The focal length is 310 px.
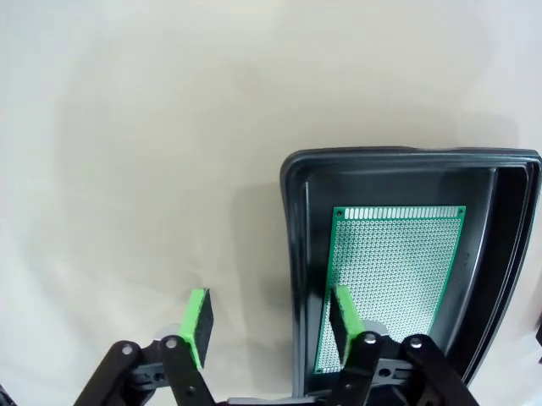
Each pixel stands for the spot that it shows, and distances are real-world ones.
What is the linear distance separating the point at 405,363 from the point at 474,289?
0.377 ft

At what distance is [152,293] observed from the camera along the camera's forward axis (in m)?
0.16

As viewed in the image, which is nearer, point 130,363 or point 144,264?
point 130,363

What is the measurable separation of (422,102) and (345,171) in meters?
0.05

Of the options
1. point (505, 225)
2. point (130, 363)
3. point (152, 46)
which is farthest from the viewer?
point (505, 225)

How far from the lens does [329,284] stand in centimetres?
16.1

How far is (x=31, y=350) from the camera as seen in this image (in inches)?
7.09

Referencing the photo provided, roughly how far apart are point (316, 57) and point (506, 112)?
0.12 metres

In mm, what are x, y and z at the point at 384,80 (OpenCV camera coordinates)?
(53, -59, 127)

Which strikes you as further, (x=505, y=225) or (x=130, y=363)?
(x=505, y=225)

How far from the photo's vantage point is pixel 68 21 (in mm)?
107

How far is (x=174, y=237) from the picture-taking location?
0.488 ft

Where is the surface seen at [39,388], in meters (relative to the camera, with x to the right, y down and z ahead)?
(-0.233, 0.183, 0.201)

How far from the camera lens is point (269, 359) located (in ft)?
0.59

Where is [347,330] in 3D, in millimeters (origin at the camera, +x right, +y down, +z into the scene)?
(30, 49, 112)

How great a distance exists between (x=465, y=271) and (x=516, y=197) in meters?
0.06

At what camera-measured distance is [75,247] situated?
148 millimetres

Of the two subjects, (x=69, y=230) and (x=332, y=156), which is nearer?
(x=332, y=156)

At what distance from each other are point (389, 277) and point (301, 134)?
9.4 centimetres

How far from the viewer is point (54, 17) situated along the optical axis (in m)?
0.10

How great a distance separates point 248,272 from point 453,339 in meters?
0.16

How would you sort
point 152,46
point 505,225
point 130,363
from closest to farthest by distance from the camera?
point 130,363 < point 152,46 < point 505,225

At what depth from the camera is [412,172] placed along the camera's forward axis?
0.14m
